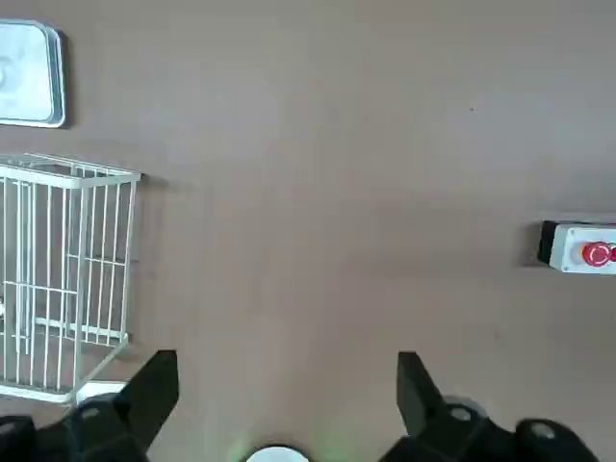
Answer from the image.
Distance of point (127, 226) from camera < 900 mm?
1) No
2) Yes
2
Compute the depth of the control box @ (577, 246) in camera coordinates.
1) 76 mm
2) 563 mm
3) 289 mm
4) 149 mm
2
What is the Euclidean distance between the control box @ (577, 246) and point (198, 65)?
1) 417 mm
2) 647 mm
2
What depth does the camera see point (235, 271) at?
1) 1448 mm
2) 437 mm
3) 651 mm
4) 971 mm
3
Can you tell if point (310, 344) is closer to the camera than point (198, 65)?
1) Yes
2) No
2
What distance is there between point (242, 257) and point (385, 132)?
1) 317 mm
2) 197 mm
3) 508 mm
1
i need the depth for point (385, 132)
1) 1247 mm
2) 598 mm
3) 2602 mm
2
